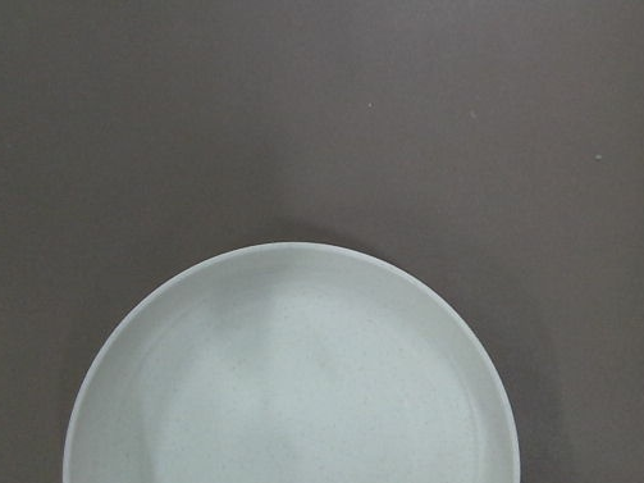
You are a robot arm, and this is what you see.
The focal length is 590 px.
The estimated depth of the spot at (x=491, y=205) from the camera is 0.292 m.
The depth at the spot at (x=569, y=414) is 0.288 m.
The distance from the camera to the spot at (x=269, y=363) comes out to 0.287 m.
